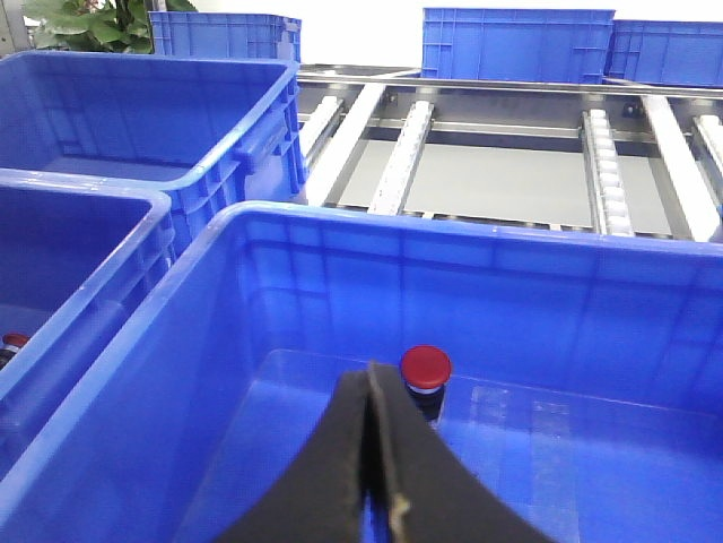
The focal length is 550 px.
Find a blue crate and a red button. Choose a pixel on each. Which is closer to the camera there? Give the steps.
Blue crate: at (558, 45), depth ≈ 131.7 cm
Red button: at (425, 362), depth ≈ 42.3 cm
Compare the depths: 42.3 < 131.7
Closer to the camera: red button
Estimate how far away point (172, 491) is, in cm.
38.8
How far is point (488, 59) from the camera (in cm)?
137.1
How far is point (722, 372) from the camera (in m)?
0.427
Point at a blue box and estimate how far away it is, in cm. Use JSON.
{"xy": [581, 338], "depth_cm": 43.7}
